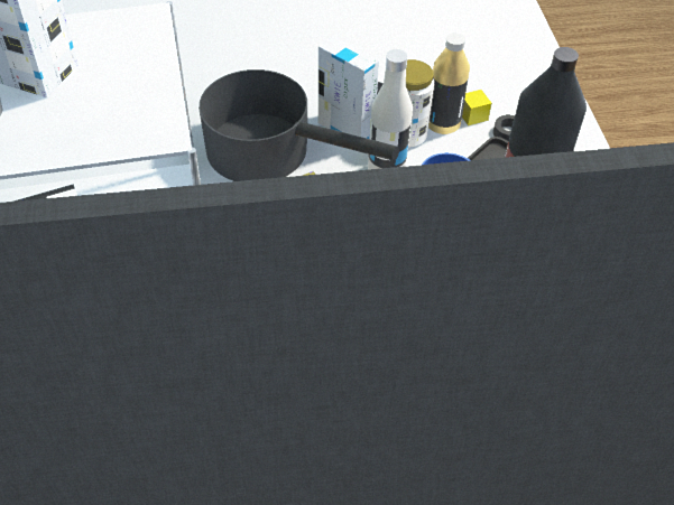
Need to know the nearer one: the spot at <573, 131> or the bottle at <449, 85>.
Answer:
spot at <573, 131>
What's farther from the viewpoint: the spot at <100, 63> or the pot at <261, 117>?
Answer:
pot at <261, 117>
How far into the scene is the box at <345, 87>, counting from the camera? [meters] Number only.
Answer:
1.35
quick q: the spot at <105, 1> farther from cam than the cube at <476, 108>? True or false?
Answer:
True
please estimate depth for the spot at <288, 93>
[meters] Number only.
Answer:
1.41
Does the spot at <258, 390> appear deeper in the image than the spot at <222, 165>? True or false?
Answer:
False
